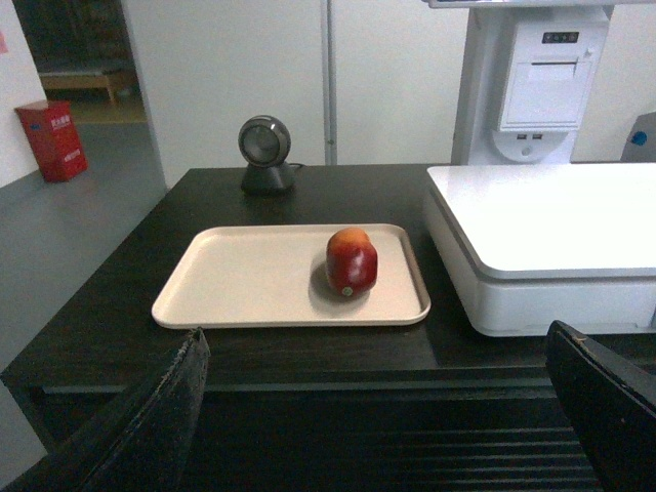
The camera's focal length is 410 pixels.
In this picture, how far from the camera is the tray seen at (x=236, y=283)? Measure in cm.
Roughly 50.4 centimetres
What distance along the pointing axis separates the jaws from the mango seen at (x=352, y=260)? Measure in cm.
Roughly 30.5 centimetres
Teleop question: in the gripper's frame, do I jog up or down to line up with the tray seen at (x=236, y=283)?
Down
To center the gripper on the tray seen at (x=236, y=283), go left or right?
Left
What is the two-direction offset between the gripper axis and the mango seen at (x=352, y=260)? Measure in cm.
Right: 0.8 centimetres; down: 16.1 centimetres
